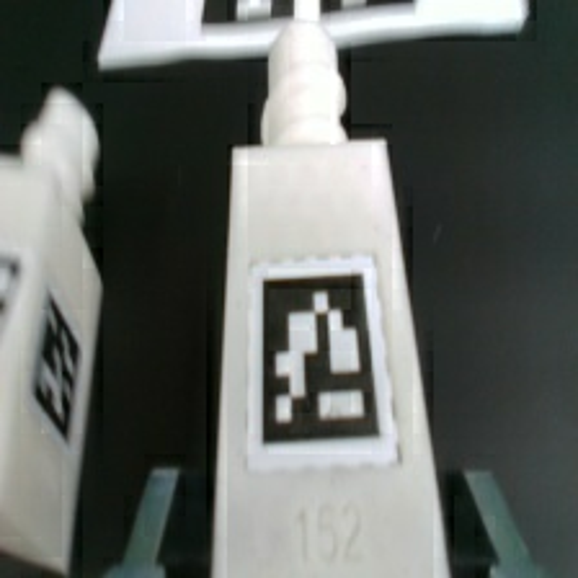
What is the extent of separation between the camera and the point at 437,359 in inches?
5.49

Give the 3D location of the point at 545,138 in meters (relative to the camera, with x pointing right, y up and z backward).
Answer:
(0.103, 0.034, -0.167)

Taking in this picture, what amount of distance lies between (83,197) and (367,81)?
123mm

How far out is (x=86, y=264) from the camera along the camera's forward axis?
0.15 metres

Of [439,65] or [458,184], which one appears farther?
[439,65]

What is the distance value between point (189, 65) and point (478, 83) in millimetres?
134

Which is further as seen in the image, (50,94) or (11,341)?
(50,94)

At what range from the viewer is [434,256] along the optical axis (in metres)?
0.15

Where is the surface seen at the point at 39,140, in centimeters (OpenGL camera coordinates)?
(-9.2, 2.9, -14.9)

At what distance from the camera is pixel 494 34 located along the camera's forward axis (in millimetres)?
189

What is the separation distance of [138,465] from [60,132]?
7.7cm

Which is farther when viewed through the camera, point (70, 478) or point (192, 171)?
point (192, 171)

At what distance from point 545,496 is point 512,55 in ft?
0.38

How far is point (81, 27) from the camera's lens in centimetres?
21.7

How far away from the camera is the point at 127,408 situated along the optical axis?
0.14m

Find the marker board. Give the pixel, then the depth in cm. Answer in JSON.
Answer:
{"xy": [181, 32], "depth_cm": 20.3}

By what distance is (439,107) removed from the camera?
17.7 centimetres

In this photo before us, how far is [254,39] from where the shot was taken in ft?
0.65

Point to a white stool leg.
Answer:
(321, 310)
